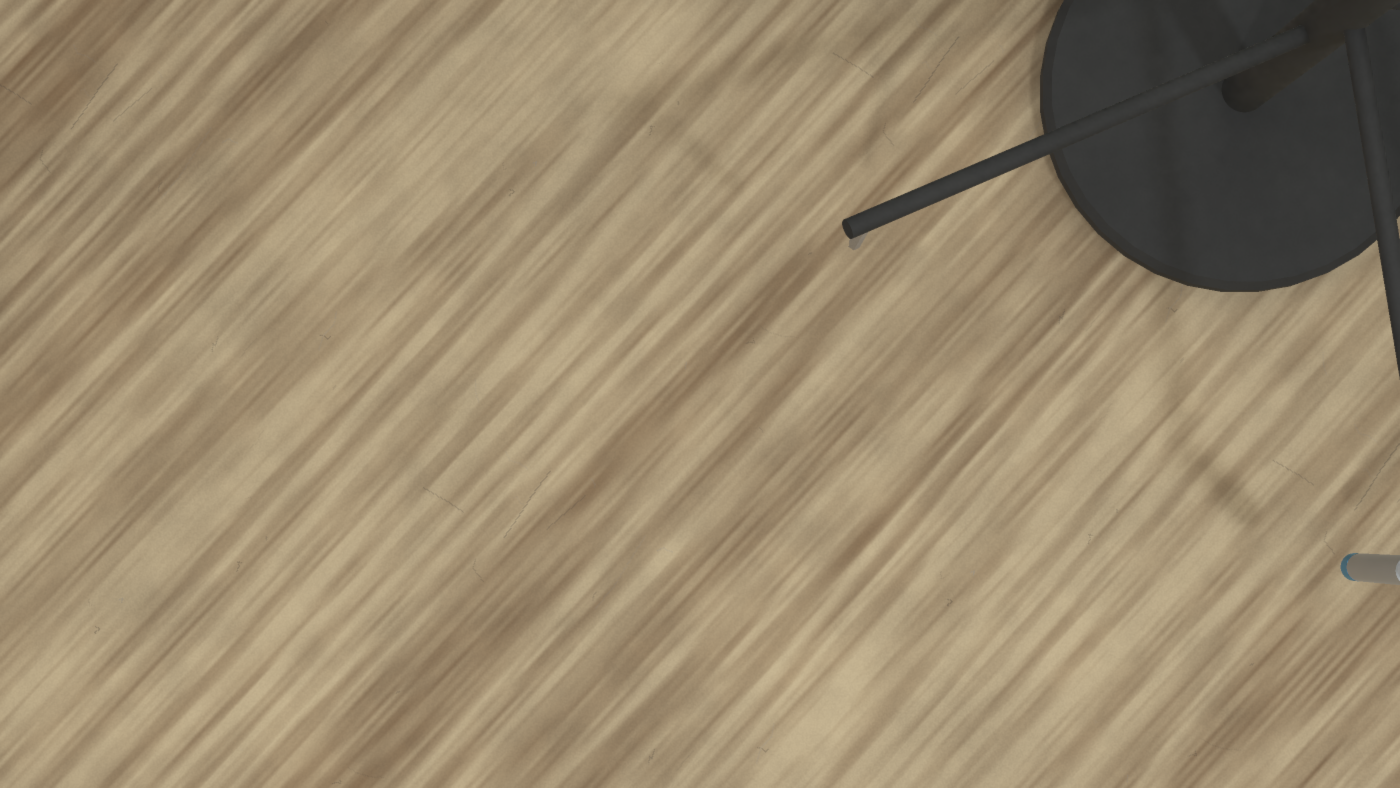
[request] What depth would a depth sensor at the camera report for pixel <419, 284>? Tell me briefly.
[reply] The depth is 894mm.
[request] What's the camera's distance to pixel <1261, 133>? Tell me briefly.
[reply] Somewhere near 882mm.
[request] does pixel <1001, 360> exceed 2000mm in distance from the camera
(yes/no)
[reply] No.
